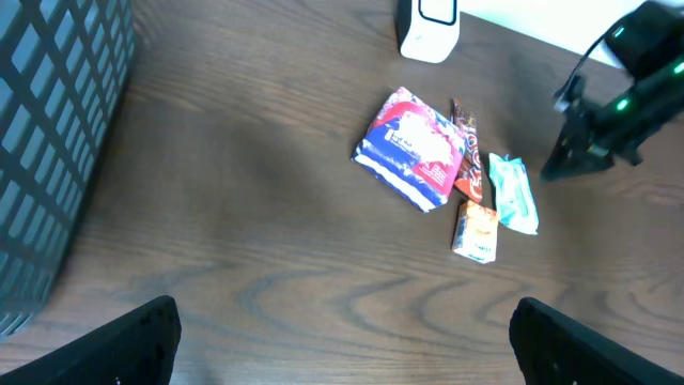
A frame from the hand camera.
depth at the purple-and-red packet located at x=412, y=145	464 millimeters
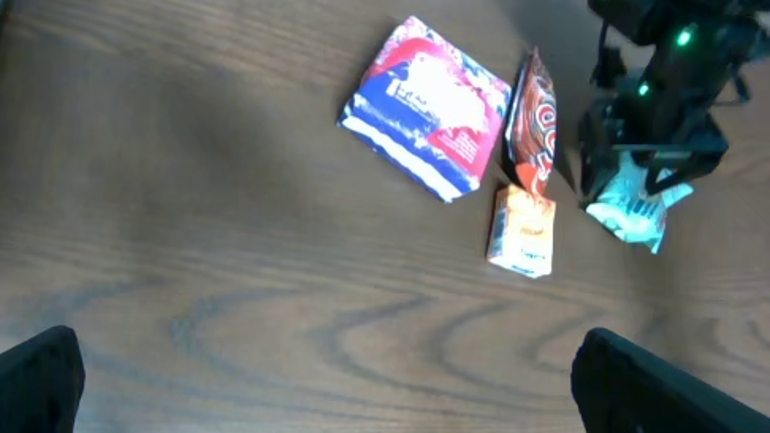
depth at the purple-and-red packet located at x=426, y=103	464 millimeters
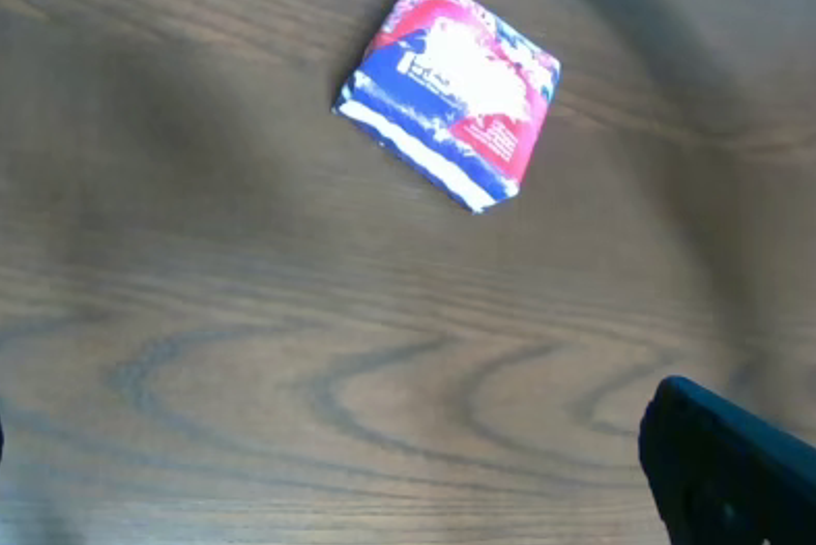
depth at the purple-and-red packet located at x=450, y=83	464 millimeters
